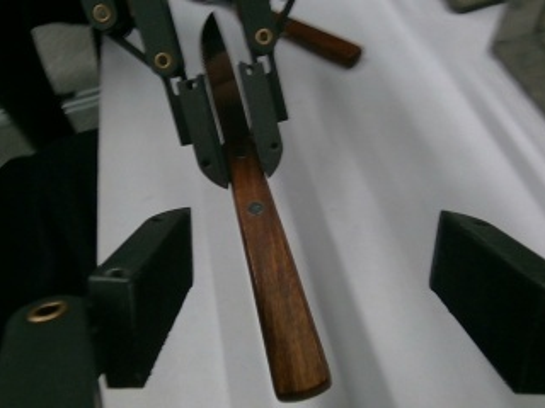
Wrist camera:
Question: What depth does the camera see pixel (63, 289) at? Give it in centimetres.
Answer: 26.7 cm

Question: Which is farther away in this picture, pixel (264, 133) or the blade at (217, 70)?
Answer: The blade at (217, 70)

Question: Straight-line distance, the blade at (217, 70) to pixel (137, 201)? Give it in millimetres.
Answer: 100 mm

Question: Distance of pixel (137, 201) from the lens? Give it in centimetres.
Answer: 21.9 cm

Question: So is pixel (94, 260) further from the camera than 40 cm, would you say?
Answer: No

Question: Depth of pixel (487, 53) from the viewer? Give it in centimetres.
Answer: 23.5 cm

